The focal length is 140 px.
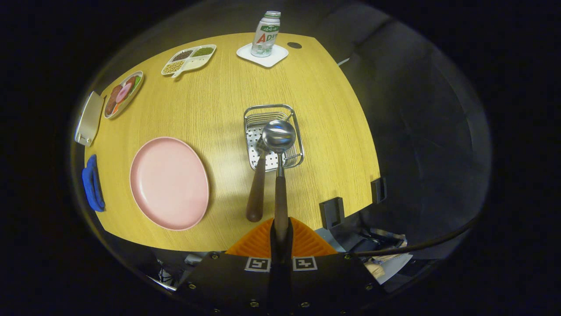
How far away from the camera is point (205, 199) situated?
8.63 inches

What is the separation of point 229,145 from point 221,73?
0.238 meters

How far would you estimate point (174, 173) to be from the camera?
0.699 feet

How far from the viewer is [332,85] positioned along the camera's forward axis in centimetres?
36.0

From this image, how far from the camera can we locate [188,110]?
24.3cm

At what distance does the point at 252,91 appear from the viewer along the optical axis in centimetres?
29.0

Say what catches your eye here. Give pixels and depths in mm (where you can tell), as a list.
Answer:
- bottle (265, 34)
- fork (257, 188)
- white box (89, 118)
- blue cloth (92, 183)
- white coaster (269, 61): 305 mm
- wooden table (210, 109): 259 mm

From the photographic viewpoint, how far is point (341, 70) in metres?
0.560

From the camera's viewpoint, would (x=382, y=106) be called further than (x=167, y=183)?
Yes

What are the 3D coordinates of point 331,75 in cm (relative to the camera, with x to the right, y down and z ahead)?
(15.9, -33.0, 36.9)

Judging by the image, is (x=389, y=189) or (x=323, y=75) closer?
(x=323, y=75)

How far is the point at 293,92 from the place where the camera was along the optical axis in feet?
1.044

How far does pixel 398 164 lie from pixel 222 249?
0.774m

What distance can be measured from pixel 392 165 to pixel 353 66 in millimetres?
603

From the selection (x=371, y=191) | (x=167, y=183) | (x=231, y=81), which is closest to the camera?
(x=167, y=183)

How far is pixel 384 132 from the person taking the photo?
1.730 ft

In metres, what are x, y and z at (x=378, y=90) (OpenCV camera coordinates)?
(0.420, -0.364, 0.447)

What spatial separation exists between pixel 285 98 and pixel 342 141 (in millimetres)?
190
